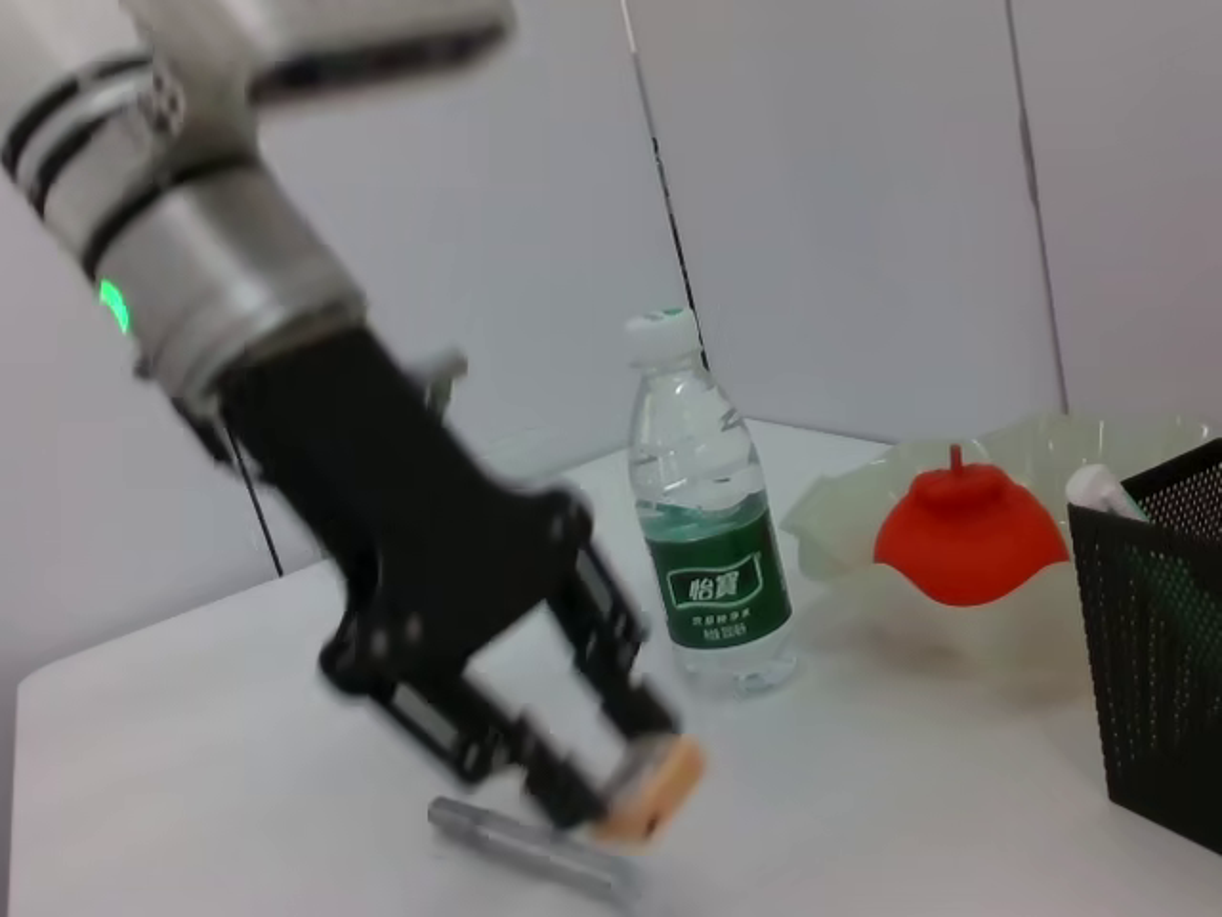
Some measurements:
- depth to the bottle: 49.9 cm
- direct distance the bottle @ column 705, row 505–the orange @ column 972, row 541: 12.2 cm
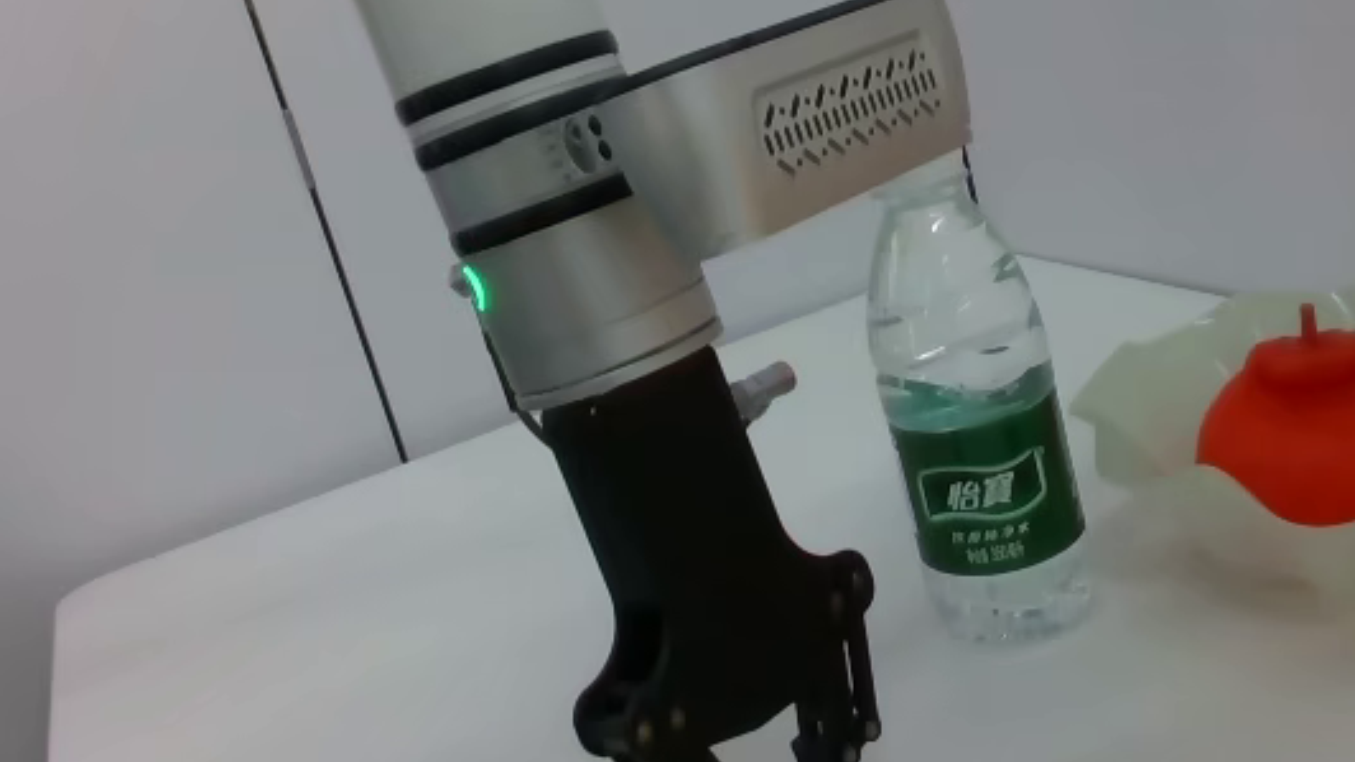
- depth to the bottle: 49.9 cm
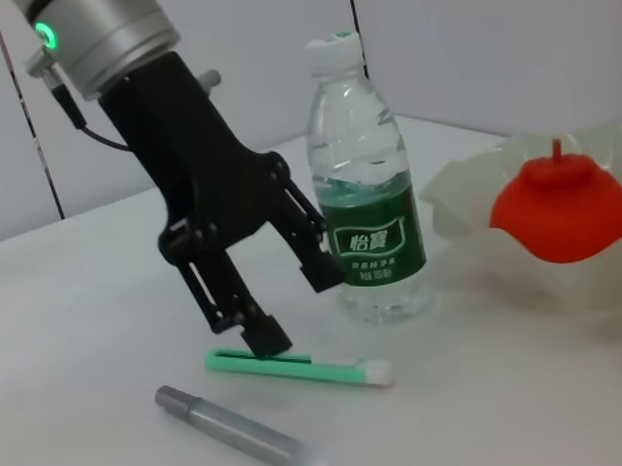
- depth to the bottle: 46.4 cm
